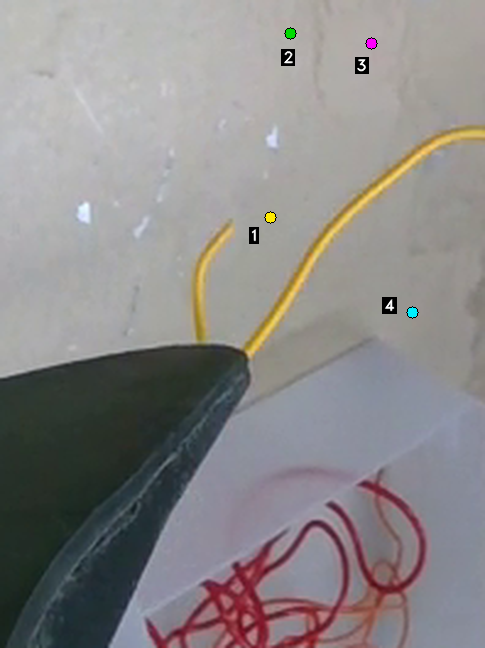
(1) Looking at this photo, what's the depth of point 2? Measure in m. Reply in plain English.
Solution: From the viewpoint of this photo, point 2 is 0.346m away.
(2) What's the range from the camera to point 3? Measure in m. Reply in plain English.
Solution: The camera sees point 3 at a depth of 0.368m.
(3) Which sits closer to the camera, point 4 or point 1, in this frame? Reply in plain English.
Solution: Out of point 4 and point 1, closest to the camera is point 1.
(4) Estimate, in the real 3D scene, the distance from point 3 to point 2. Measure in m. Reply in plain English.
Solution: Measured point to point, point 3 and point 2 are 0.038m apart.
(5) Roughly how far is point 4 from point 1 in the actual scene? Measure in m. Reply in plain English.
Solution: Point 1 lies at a distance from point 4 of about 0.095m.
